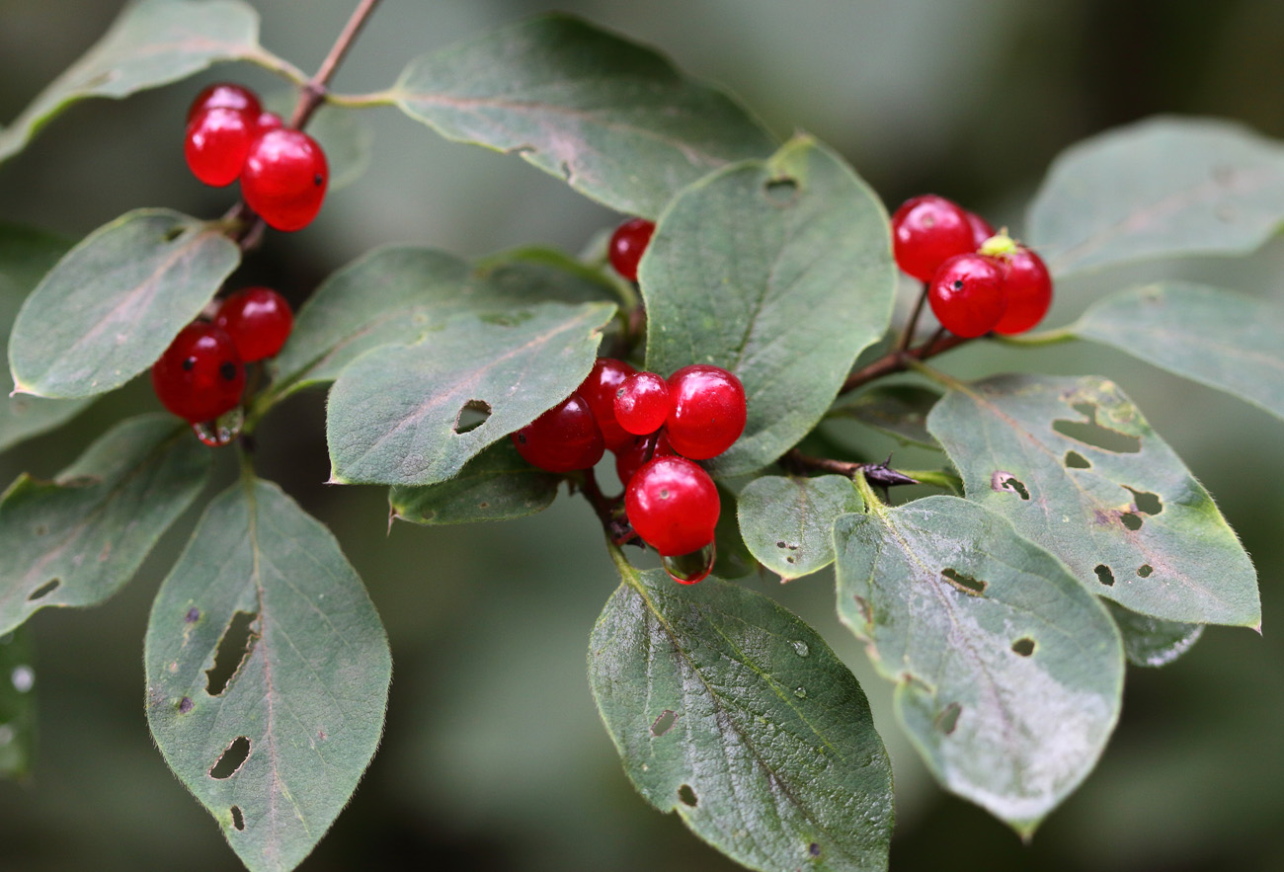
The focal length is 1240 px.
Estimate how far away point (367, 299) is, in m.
0.119
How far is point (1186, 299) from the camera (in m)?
0.133
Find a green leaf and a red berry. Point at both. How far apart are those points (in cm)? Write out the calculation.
Green leaf: at (581, 110), depth ≈ 12.1 cm
Red berry: at (200, 374), depth ≈ 11.1 cm
Gap in the image plane ≈ 4.3 cm
Depth gap = 12.1 - 11.1 = 1.0 cm
Distance = √(gap in the image plane² + depth gap²) = √(4.3² + 1.0²) = 4.4 cm
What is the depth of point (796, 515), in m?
0.098
